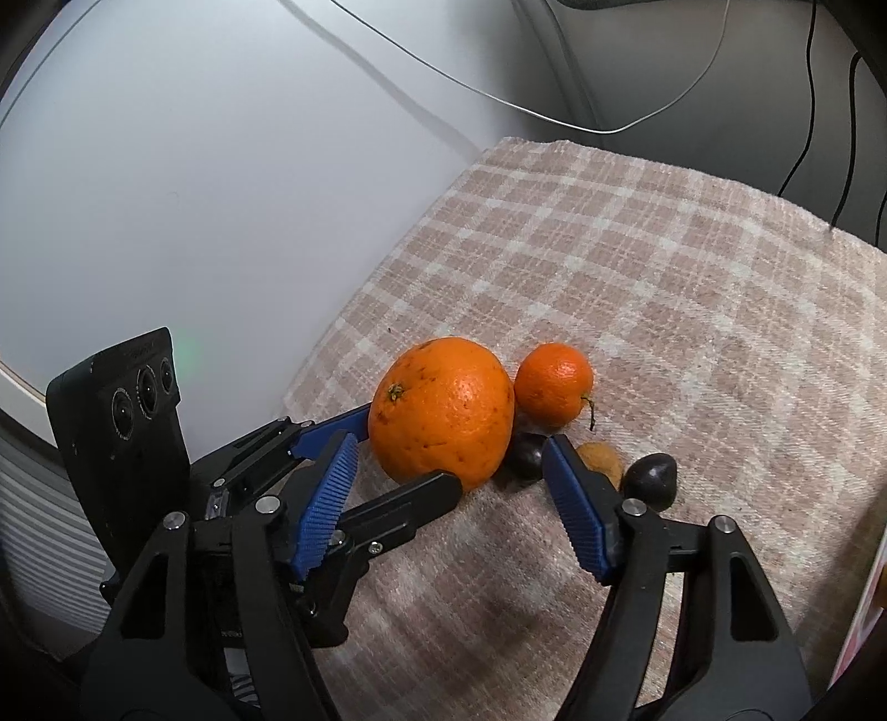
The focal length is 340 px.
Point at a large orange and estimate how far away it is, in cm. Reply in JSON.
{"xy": [442, 409], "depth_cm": 12.7}
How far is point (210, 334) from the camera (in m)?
0.23
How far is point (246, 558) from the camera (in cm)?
5.2
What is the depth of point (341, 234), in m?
0.27
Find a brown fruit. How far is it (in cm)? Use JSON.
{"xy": [599, 456], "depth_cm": 12.2}
